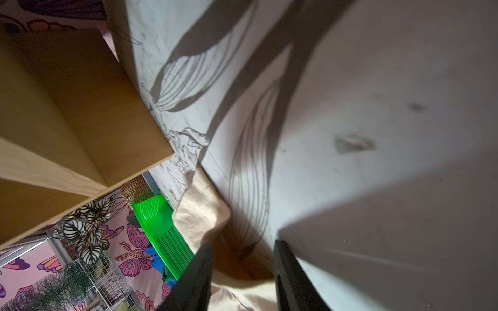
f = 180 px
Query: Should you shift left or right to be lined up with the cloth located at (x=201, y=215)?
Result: left
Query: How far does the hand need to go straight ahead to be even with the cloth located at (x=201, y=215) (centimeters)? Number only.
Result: 5.6
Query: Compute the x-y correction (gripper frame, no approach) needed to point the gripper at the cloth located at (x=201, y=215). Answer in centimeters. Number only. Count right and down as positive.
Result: [-4.1, 3.2]
